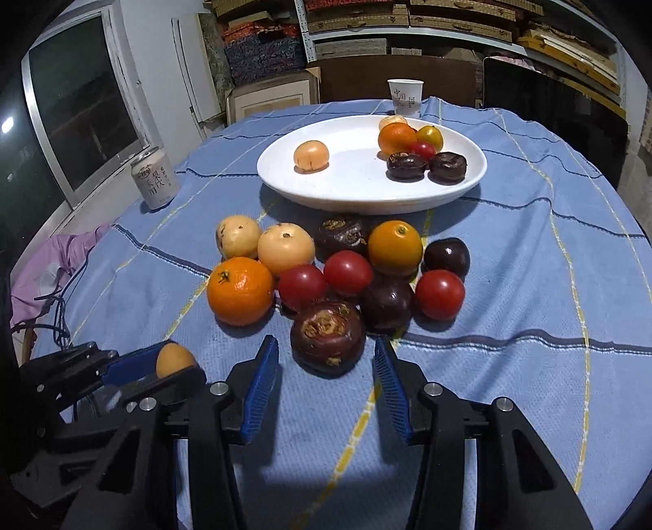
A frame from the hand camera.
Reading the image from its top edge downward, does the paper cup at [406, 91] come before the yellow-orange tomato at [395, 247]?
yes
If someone denied that the dark brown fruit at [327, 334] is farther from the camera than the paper cup at [406, 91], would they be wrong or right?
right
Suppose someone insists the paper cup at [406, 91] is not farther from the camera than the dark brown fruit at [327, 334]. Are they right or wrong?
wrong
Which side edge of the image is the pale round fruit at [286, 245] not nearer to than the paper cup at [406, 91], right or left?
right
